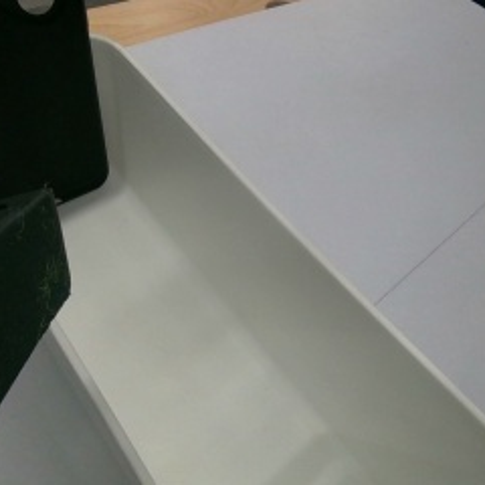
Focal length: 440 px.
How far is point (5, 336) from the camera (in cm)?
7.0
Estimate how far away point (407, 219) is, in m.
0.325
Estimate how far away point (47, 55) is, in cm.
20.8
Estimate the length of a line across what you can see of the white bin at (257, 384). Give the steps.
True span ≈ 9.4 cm
Opposite edges: (124, 449), (318, 257)
Span in the image = √((318 - 124)² + (449 - 257)²) = 273 px
